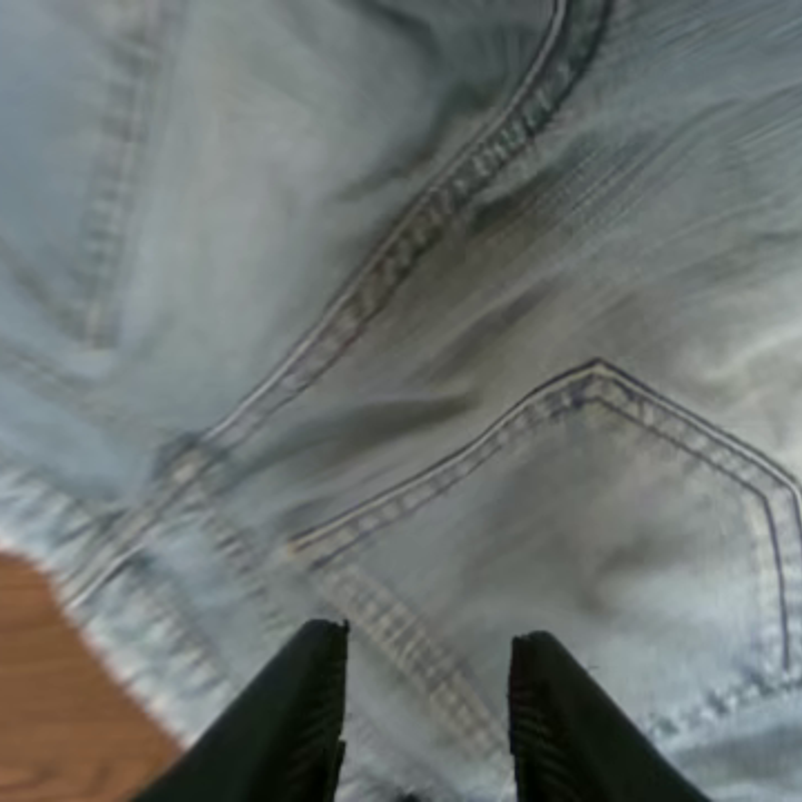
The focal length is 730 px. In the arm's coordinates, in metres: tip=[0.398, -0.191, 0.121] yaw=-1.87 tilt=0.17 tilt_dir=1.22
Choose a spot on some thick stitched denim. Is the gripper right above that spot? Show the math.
Thick stitched denim: at (446, 321)
Spot straight below the gripper: (505, 340)
Error right in the picture ≈ -0.016 m
Error up in the picture ≈ 0.004 m
Picture right, in the arm's axes = (cos(yaw), sin(yaw)) = (cos(-1.87), sin(-1.87)) = (-0.295, -0.956)
Picture up, in the arm's axes = (-sin(yaw), cos(yaw)) = (0.956, -0.295)
Move = error right × picture right + error up × picture up = -0.016 × (-0.295, -0.956) + 0.004 × (0.956, -0.295) = (0.009, 0.014) m
New position = tip + move = (0.398, -0.191) + (0.009, 0.014) = (0.407, -0.177) m
Distance to move = √(0.009² + 0.014²) = 0.017 m
Lined up (within 0.02 m)? 0.017 < 0.02, so yes
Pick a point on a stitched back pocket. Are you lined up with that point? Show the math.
Stitched back pocket: at (604, 526)
Spot straight below the gripper: (505, 340)
Error right in the picture ≈ 0.034 m
Error up in the picture ≈ -0.060 m
Picture right, in the arm's axes = (cos(yaw), sin(yaw)) = (cos(-1.87), sin(-1.87)) = (-0.295, -0.956)
Picture up, in the arm's axes = (-sin(yaw), cos(yaw)) = (0.956, -0.295)
Move = error right × picture right + error up × picture up = 0.034 × (-0.295, -0.956) + (-0.060) × (0.956, -0.295) = (-0.067, -0.015) m
New position = tip + move = (0.398, -0.191) + (-0.067, -0.015) = (0.331, -0.206) m
Distance to move = √((-0.067)² + (-0.015)²) = 0.069 m
Lined up (within 0.02 m)? 0.069 ≥ 0.02, so no
